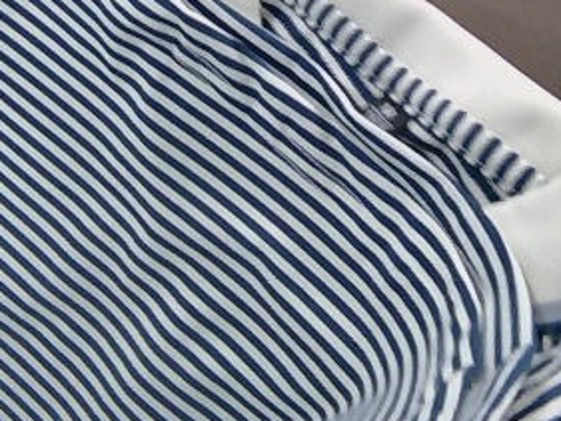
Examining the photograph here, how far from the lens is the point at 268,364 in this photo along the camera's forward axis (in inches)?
12.17

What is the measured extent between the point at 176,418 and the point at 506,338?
0.380 ft

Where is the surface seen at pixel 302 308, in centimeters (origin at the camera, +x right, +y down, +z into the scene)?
(0.7, 3.2, 30.6)

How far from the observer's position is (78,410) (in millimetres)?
335

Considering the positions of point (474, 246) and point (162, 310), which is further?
point (162, 310)

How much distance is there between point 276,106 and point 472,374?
0.341 feet

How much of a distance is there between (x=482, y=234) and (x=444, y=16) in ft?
0.224

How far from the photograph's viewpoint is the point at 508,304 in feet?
0.896

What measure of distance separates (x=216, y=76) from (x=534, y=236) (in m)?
0.117

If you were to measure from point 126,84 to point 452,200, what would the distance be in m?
0.121

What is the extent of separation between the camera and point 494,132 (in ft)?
0.887

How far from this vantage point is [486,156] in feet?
0.893

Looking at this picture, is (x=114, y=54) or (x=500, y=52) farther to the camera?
(x=114, y=54)

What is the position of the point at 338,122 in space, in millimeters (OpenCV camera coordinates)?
(18, -28, 292)

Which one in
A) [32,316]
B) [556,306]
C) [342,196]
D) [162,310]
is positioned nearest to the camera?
[556,306]

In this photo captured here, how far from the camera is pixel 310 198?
30.1 cm

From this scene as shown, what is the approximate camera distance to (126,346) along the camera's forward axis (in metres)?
0.326

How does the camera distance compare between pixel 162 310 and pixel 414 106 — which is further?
pixel 162 310

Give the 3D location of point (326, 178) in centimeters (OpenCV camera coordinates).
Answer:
(1.5, -1.0, 29.8)

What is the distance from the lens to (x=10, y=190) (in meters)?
0.342

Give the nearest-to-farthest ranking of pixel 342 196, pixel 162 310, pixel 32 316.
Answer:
pixel 342 196
pixel 162 310
pixel 32 316

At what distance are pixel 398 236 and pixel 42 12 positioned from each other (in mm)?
153

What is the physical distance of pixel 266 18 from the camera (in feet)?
0.992
